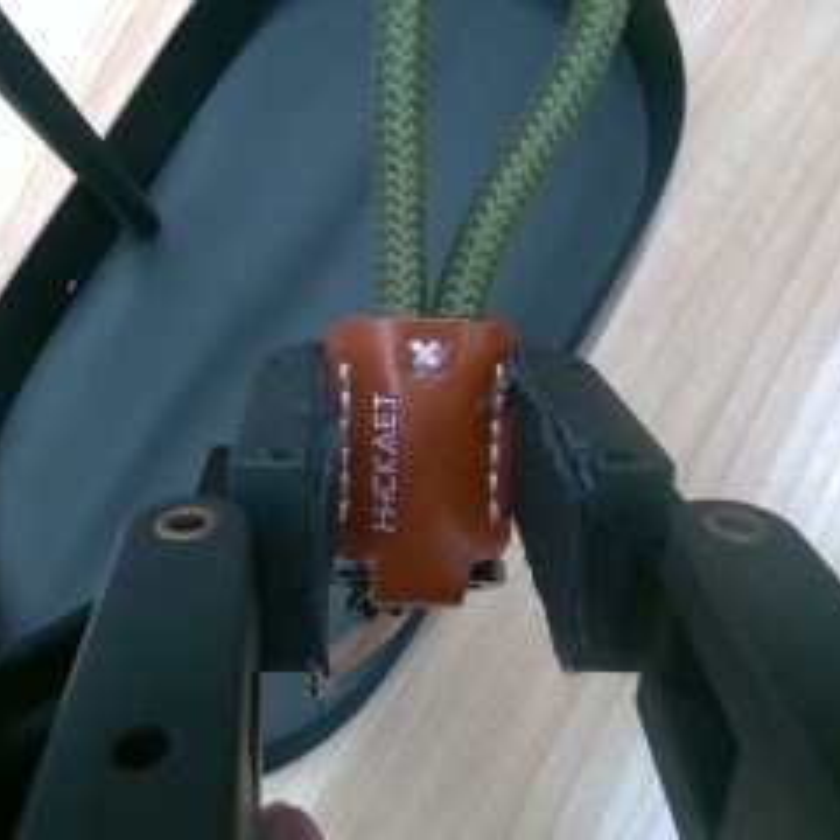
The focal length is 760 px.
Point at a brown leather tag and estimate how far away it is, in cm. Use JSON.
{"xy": [414, 369], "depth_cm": 9.4}
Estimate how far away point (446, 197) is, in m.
0.250
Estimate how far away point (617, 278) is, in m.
0.238
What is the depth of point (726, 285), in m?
0.242
